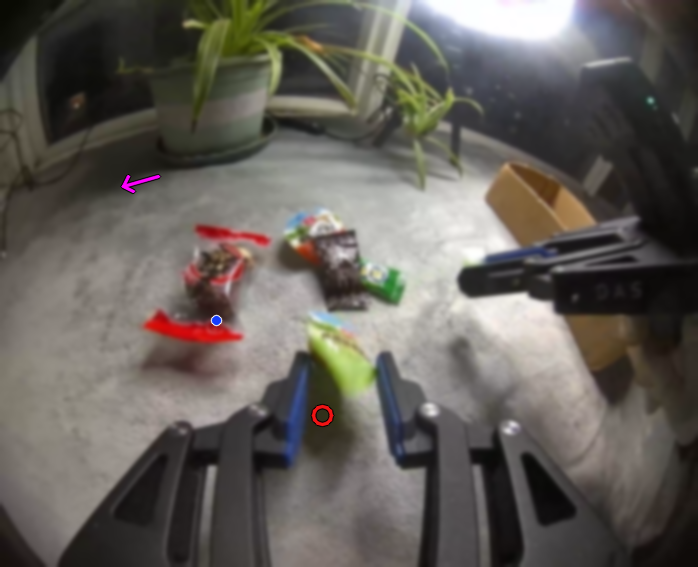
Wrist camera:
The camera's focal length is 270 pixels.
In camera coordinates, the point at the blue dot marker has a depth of 127 mm.
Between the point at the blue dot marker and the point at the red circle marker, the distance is 73 mm.
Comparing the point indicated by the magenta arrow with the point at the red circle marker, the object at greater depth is the point indicated by the magenta arrow.
